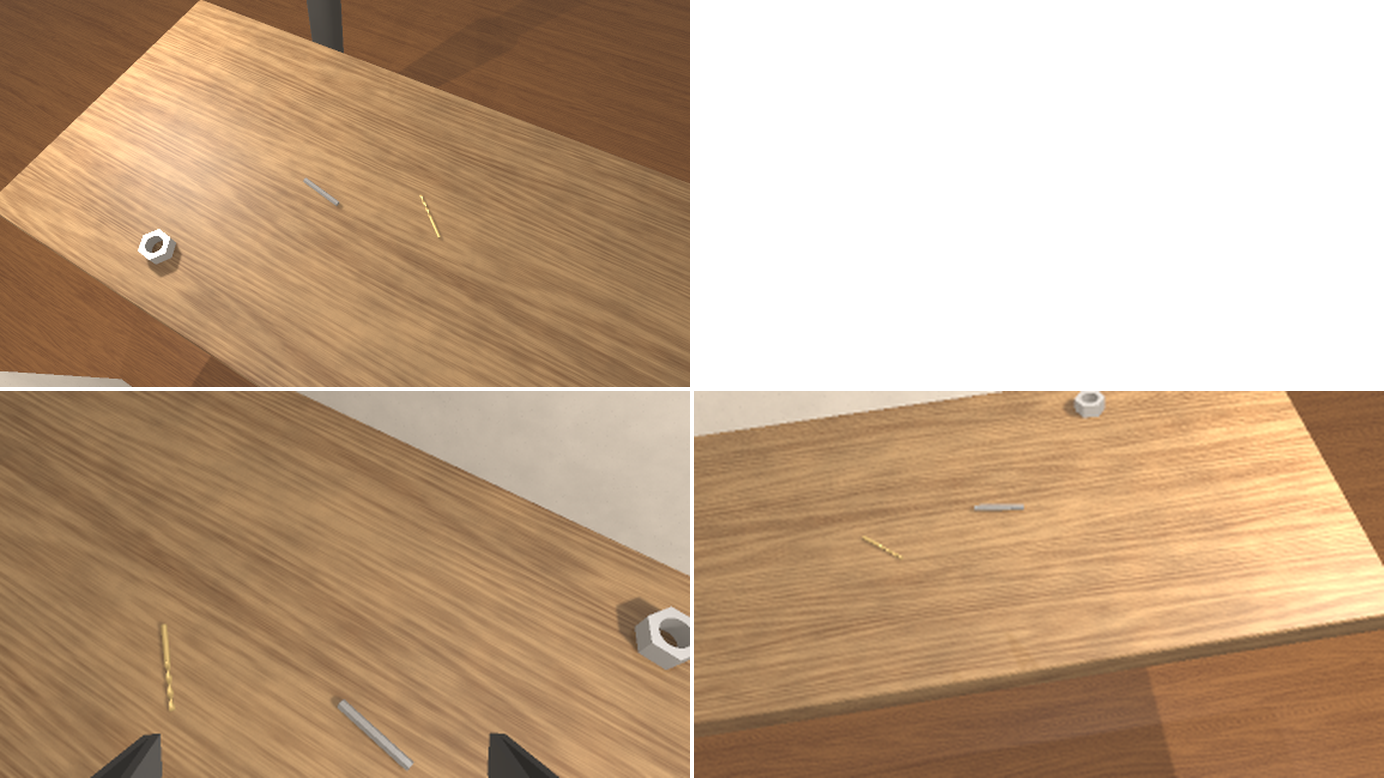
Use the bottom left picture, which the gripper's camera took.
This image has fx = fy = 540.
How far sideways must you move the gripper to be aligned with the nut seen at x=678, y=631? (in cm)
27.3 centimeters right
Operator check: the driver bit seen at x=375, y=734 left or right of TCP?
right
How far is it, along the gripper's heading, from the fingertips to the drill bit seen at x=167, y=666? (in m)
around 0.290 meters
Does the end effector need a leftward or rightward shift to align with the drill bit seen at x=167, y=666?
left
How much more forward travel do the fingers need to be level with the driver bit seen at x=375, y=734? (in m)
around 0.254 meters
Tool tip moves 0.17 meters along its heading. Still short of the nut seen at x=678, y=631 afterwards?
yep
